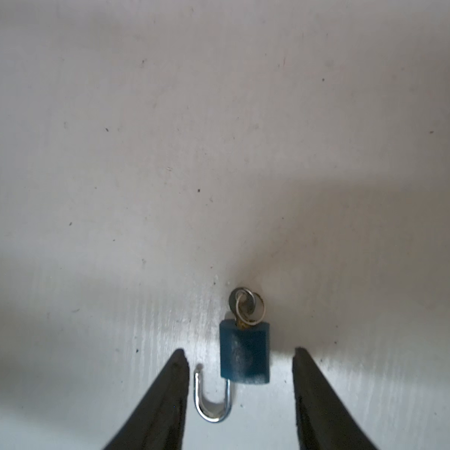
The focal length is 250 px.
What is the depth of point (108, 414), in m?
0.139
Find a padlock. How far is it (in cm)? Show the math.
Pixel: (243, 333)
Endpoints: (219, 335), (269, 335)
Apparent size = 269 - 219 = 50 px
Real size ≈ 2.4 cm
Depth = focal length × real size / apparent size = 250 × 2.4 / 50 = 12.0 cm
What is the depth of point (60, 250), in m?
0.138
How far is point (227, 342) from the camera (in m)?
0.122
